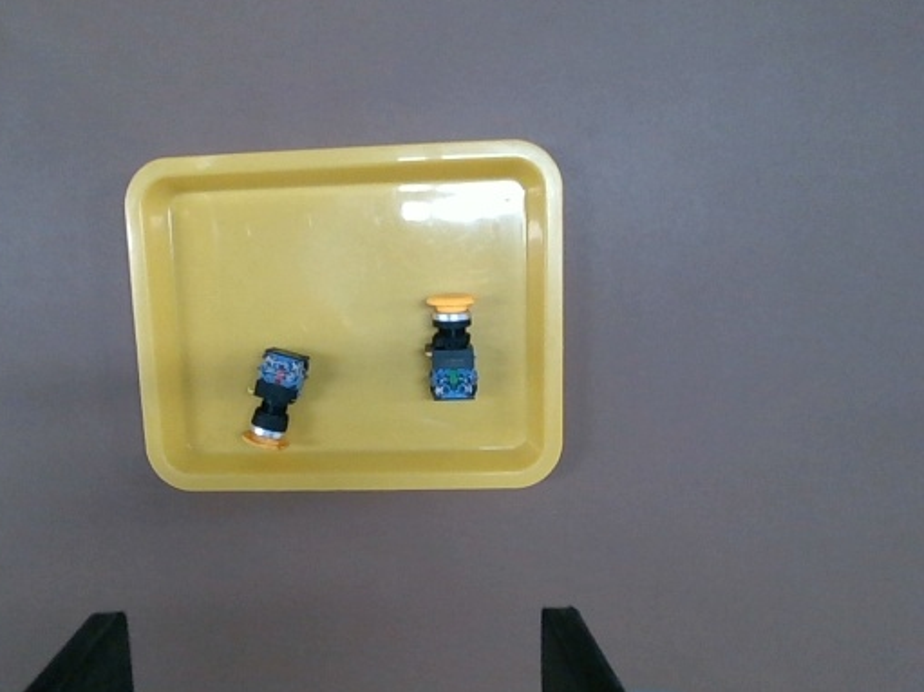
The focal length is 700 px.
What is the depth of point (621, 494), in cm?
56.4
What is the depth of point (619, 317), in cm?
54.3
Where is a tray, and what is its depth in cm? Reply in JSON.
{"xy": [315, 253], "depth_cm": 55.8}
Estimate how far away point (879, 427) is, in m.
0.536
